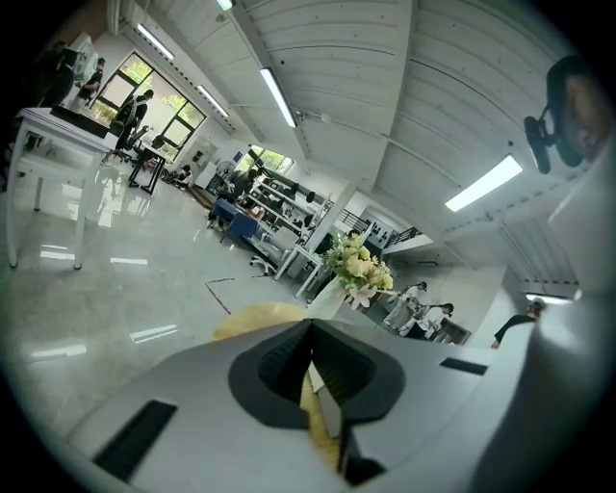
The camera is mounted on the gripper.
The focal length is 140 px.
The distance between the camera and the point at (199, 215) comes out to 2.8 meters.
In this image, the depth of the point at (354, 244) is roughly 0.4 meters.
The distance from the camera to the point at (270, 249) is 2.5 meters.
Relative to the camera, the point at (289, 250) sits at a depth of 2.5 meters.
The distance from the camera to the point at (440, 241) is 2.5 meters.
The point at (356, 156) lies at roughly 2.6 meters from the camera.
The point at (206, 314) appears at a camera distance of 1.0 meters.
